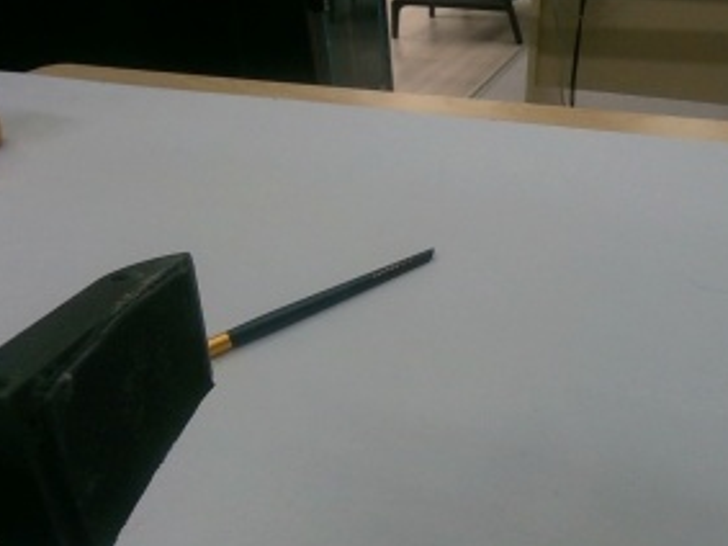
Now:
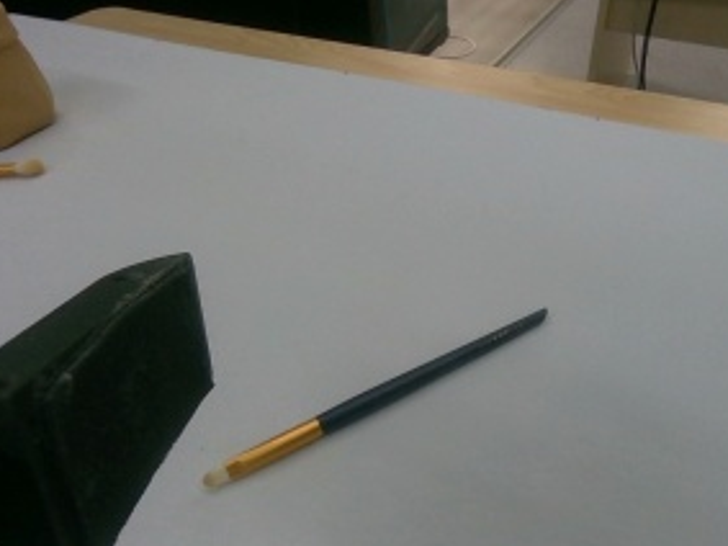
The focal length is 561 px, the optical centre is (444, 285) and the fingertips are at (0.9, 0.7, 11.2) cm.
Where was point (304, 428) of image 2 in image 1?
[216, 340]
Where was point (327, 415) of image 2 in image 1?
[238, 329]
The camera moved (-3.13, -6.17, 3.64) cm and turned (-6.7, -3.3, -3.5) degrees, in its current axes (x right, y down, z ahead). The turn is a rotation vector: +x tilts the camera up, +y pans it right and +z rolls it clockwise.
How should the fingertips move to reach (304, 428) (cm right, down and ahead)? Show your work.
Match in image 1: (216, 340)
Lens distortion: small
Corrected for the turn = (216, 340) rotated by (6.7, 3.3, 3.5) degrees = (253, 261)
Disparity in y = 261 - 428 = -167 px
Pixels from centre = 261 - 285 = -24 px
Depth = (focal length × move down - pixels from centre × move ahead) / disparity = (561 × (-6.17) - (-24) × 3.64) / (-167) = (-3461.37 - (-87.36)) / (-167) = -3374.01 / (-167) = 20.2 cm
Right of the camera = (x - centre x) × depth / focal length = (304 - 444) × 20.2 / 561 = -5.0 cm
Down from the camera = (y - centre y) × depth / focal length = (428 - 285) × 20.2 / 561 = 5.1 cm
From the fingertips = (right, down, depth) - fingertips = (-5.0, 5.1, 20.2) - (0.9, 0.7, 11.2) = (-5.9, 4.4, 9.0) cm
Between the fingers? no
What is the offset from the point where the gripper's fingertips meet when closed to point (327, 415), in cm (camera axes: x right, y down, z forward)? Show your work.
Match in image 1: (238, 329)
Lens distortion: small
Corrected for the turn = (238, 329) rotated by (6.7, 3.3, 3.5) degrees = (274, 252)
Disparity in y = 252 - 415 = -163 px
Pixels from centre = 252 - 285 = -33 px
Depth = (focal length × move down - pixels from centre × move ahead) / disparity = (561 × (-6.17) - (-33) × 3.64) / (-163) = (-3461.37 - (-120.12)) / (-163) = -3341.25 / (-163) = 20.5 cm
Right of the camera = (x - centre x) × depth / focal length = (327 - 444) × 20.5 / 561 = -4.3 cm
Down from the camera = (y - centre y) × depth / focal length = (415 - 285) × 20.5 / 561 = 4.8 cm
From the fingertips = (right, down, depth) - fingertips = (-4.3, 4.8, 20.5) - (0.9, 0.7, 11.2) = (-5.2, 4.1, 9.3) cm
Between the fingers? no
